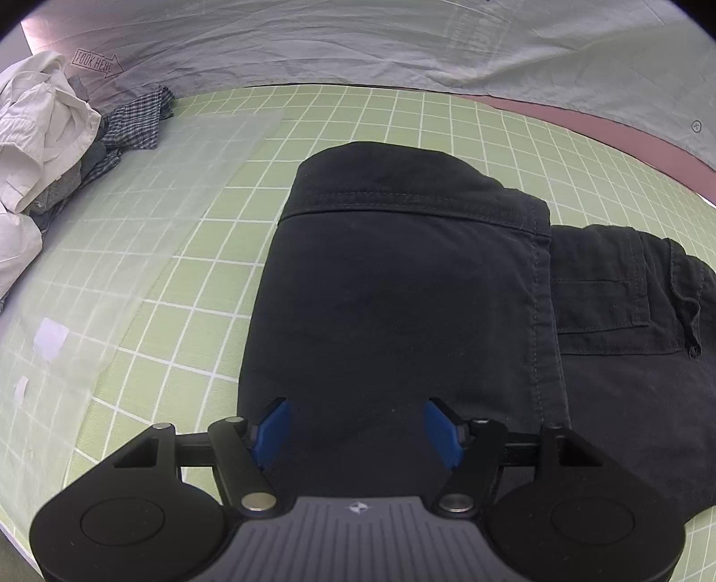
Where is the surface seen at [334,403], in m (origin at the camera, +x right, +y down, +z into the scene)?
(-0.011, 0.040, 0.157)

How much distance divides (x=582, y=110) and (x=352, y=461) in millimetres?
576

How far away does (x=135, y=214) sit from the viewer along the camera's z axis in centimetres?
29.4

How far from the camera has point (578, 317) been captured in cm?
19.0

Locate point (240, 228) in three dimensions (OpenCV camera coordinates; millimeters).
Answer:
(-103, -81, 272)

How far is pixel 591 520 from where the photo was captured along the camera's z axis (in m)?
0.043

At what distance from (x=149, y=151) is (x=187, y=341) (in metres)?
0.339

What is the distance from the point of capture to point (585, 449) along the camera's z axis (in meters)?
0.071

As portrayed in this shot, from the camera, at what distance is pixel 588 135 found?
0.377 metres

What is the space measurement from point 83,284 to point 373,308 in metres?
0.298

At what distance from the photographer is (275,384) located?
161mm

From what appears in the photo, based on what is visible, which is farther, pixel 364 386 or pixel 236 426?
pixel 364 386

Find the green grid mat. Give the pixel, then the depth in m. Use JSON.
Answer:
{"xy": [188, 268], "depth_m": 0.253}

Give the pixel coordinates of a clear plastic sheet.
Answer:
(148, 215)

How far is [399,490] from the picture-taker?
0.450 feet

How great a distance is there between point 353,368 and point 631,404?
19.5 centimetres

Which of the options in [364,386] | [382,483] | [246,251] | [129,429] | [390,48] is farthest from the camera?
[390,48]

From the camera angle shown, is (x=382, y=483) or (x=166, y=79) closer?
(x=382, y=483)

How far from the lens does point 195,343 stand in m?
0.219
